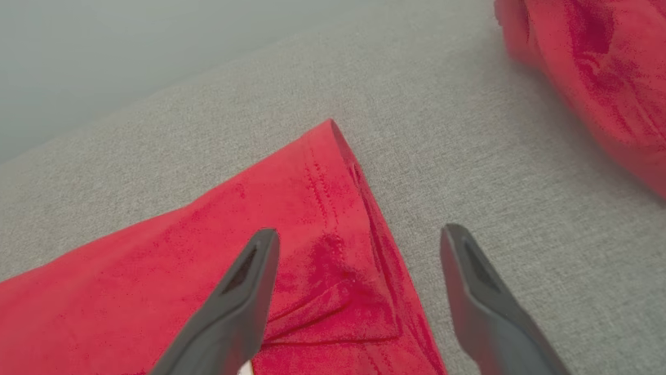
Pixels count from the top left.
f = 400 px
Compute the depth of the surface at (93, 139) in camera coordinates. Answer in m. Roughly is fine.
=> Estimated at 0.34 m.
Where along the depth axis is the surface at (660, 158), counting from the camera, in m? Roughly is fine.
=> Close to 0.13 m.
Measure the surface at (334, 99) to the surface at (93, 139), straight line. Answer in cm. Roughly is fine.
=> Roughly 22 cm in a straight line.
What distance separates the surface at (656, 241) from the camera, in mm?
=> 139 mm, roughly.
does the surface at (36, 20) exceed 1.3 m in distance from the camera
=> No.
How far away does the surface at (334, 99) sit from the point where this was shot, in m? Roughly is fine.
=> That's 0.25 m.
